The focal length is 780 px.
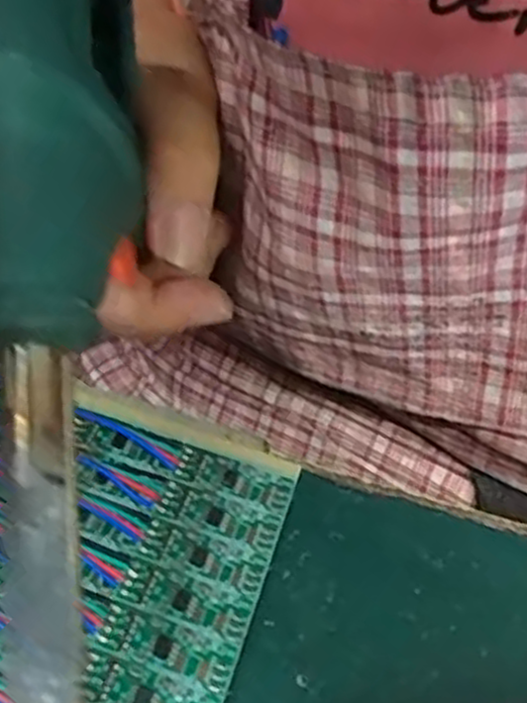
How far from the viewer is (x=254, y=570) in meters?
0.199

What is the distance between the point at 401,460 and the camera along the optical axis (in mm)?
285

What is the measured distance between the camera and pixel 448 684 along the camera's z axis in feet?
0.644

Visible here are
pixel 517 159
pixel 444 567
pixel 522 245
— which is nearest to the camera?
pixel 517 159

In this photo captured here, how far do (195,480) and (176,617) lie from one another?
0.123 feet

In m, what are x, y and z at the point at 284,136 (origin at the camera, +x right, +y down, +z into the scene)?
(0.005, -0.054, 0.193)

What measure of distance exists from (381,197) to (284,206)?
2.8 cm

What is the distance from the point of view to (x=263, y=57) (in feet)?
0.595

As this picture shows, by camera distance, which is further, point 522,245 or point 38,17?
point 522,245

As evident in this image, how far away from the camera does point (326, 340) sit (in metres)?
0.240

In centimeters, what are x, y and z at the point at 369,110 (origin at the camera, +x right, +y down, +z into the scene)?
(2.3, -5.2, 16.9)

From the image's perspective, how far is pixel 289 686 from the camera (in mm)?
191

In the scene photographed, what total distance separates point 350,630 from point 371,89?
132mm

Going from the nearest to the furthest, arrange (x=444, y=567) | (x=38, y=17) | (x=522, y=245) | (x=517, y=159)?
(x=38, y=17) → (x=517, y=159) → (x=522, y=245) → (x=444, y=567)

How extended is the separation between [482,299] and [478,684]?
9.6 centimetres

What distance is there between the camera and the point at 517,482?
26.6 cm

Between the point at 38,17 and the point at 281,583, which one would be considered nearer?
the point at 38,17

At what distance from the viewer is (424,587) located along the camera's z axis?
21.3cm

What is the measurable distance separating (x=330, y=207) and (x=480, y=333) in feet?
0.193

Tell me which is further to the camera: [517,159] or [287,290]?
[287,290]

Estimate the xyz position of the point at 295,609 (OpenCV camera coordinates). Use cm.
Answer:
(0.8, 6.7, 20.4)

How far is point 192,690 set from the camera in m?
0.178

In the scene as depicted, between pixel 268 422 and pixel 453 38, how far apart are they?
15.8cm
